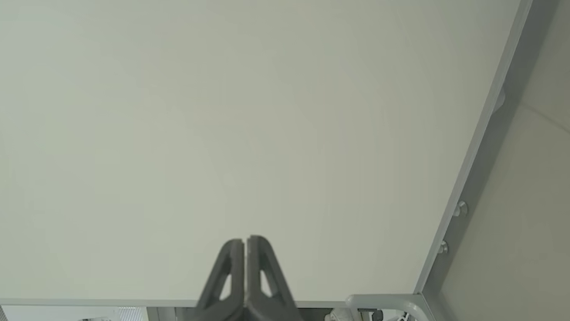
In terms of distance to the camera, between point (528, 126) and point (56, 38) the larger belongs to point (528, 126).
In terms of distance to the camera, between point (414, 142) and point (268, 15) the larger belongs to point (414, 142).
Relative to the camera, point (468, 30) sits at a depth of 69.5 centimetres.
